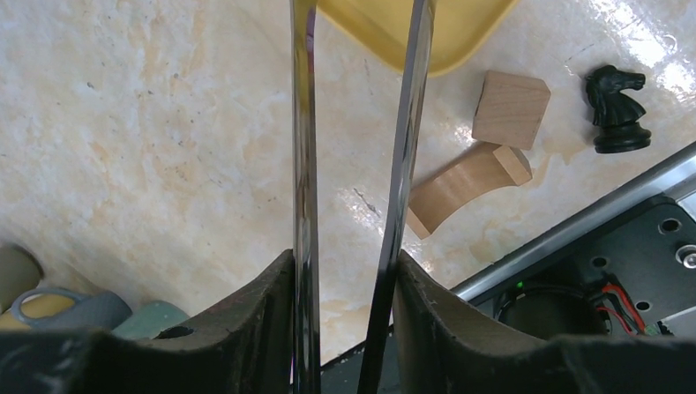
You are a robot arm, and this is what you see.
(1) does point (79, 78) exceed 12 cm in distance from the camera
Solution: yes
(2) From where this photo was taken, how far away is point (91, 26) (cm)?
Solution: Around 27.2 cm.
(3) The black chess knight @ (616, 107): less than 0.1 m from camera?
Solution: no
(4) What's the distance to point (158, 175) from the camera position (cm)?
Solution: Point (158, 175) sits about 31.9 cm away.
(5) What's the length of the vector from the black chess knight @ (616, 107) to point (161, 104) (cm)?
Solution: Around 28.8 cm.
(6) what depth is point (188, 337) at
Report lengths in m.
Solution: It's 0.066 m away.
